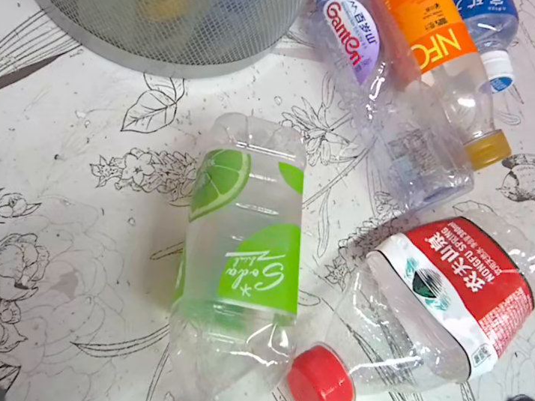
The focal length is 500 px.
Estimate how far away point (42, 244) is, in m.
0.266
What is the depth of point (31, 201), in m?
0.274
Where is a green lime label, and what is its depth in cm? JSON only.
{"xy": [261, 265], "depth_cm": 24.1}
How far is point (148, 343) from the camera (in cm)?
26.3
